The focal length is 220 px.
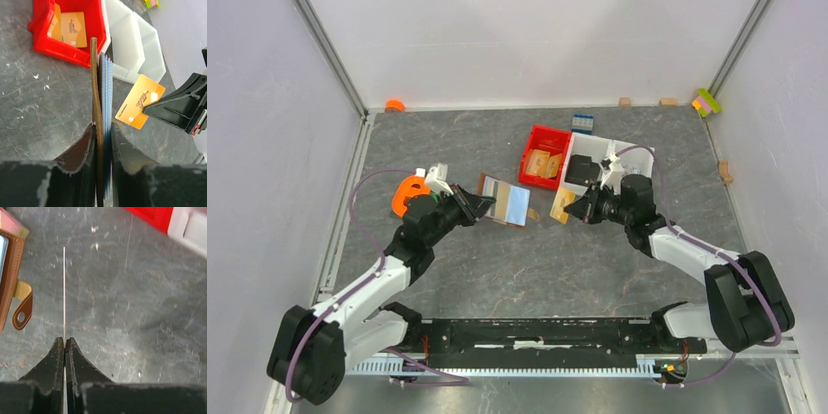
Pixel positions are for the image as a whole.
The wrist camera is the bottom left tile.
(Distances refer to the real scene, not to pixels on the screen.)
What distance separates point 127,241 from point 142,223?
24 millimetres

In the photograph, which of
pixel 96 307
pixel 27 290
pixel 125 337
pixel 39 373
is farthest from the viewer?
pixel 96 307

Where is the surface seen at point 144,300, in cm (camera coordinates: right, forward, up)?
(4.1, 24.0, 1.0)

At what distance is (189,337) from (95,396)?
19.7 centimetres

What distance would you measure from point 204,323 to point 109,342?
0.308ft

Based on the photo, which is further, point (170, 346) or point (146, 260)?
point (146, 260)

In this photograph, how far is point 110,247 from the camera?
0.27 m

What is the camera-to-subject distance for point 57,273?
1.021 ft

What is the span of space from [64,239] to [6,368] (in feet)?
0.72

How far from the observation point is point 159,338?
226 mm

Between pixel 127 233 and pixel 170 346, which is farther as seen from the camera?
pixel 127 233

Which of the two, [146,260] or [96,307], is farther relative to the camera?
[96,307]

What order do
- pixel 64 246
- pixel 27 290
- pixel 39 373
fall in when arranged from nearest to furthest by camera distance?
1. pixel 39 373
2. pixel 27 290
3. pixel 64 246

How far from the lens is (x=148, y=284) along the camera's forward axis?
241mm

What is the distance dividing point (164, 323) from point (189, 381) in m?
0.06

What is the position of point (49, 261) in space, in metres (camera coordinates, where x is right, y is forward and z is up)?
(-0.081, 0.324, 0.073)

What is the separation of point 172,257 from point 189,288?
0.04 metres

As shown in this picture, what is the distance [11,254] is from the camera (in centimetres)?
18.2

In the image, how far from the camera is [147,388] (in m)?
0.04

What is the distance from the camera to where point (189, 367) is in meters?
0.21

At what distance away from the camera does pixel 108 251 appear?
0.27 metres

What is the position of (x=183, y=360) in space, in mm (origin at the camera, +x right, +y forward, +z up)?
(71, 213, -45)

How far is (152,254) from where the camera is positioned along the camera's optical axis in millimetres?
244
